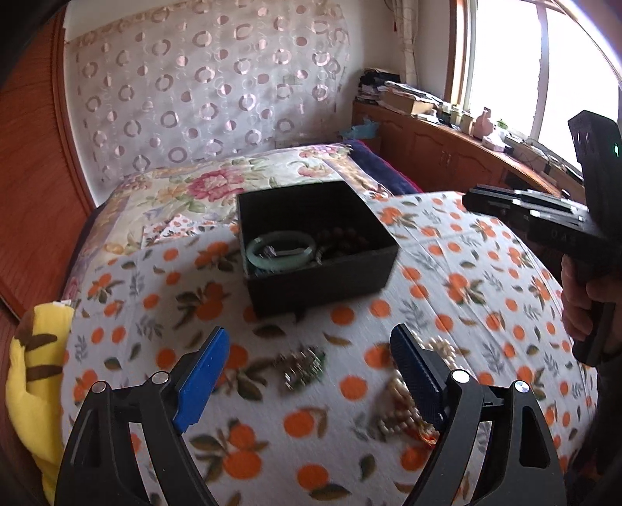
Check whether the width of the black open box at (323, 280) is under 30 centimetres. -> yes
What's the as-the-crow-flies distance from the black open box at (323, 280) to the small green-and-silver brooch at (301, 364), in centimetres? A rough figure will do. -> The distance separating the black open box at (323, 280) and the small green-and-silver brooch at (301, 364) is roughly 7 centimetres.
